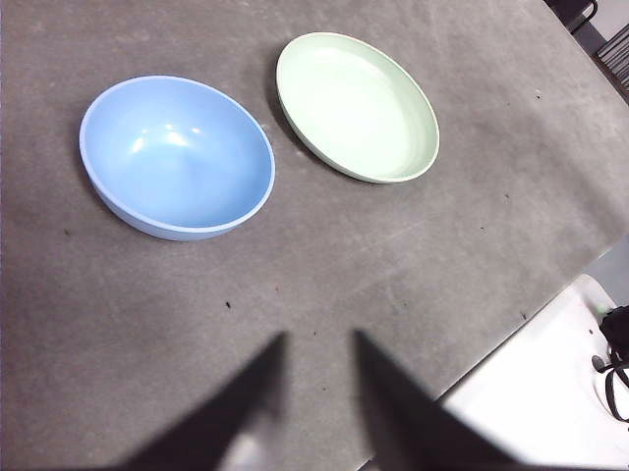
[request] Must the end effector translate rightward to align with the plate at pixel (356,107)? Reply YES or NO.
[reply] YES
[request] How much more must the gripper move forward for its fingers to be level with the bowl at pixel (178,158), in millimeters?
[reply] Measured along the approach axis, the fingertips are short of the bowl at pixel (178,158) by 264 mm.
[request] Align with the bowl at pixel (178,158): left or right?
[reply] To grasp the bowl at pixel (178,158), the jaws have to slide left.
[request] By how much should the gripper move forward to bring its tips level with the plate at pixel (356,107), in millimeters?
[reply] The forward distance from the fingertips along the gripper's axis to the plate at pixel (356,107) is 425 mm.
